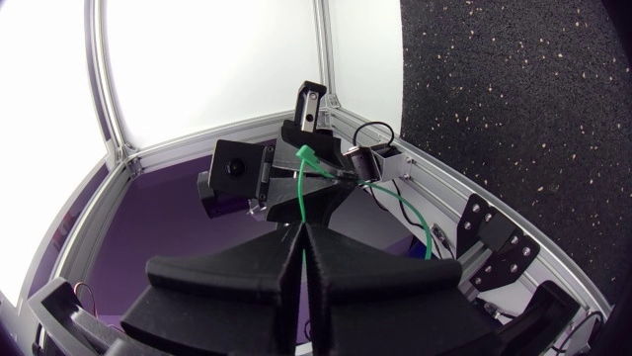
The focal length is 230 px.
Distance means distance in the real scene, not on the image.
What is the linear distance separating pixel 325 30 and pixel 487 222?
69.5cm

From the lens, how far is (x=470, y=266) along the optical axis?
202 mm

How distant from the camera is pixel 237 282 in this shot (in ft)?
0.13

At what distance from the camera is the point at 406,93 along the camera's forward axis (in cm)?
41.7

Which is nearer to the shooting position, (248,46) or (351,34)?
(351,34)

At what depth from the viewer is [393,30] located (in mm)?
396

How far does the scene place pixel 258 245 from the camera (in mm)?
66

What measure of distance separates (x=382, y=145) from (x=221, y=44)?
0.56 m

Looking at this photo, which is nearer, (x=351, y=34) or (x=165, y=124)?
(x=351, y=34)

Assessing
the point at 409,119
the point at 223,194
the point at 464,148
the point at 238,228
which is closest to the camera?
the point at 223,194

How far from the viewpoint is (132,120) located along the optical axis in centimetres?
57.2

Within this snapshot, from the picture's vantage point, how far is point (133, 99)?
21.52 inches

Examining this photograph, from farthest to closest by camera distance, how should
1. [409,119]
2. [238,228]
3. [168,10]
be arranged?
1. [238,228]
2. [168,10]
3. [409,119]

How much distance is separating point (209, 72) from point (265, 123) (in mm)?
248

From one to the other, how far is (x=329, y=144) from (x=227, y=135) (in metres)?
0.59

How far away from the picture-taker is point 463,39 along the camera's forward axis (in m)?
0.24

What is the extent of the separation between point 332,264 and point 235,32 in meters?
0.73

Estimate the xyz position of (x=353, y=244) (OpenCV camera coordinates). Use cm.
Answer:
(1.6, 2.7, 7.2)

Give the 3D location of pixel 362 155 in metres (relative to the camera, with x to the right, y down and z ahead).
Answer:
(0.111, -0.022, 0.437)

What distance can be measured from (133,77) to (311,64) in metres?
0.61

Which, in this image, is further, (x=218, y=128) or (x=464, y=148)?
(x=218, y=128)

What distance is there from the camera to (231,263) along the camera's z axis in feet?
0.16

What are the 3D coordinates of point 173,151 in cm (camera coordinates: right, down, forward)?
(-43.4, -4.9, 63.9)
